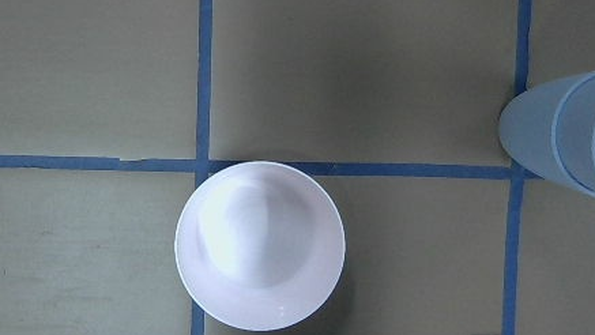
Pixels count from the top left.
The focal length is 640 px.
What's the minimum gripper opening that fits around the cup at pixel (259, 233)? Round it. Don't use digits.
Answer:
five inches
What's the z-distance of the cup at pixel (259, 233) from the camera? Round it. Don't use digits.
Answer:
nineteen inches
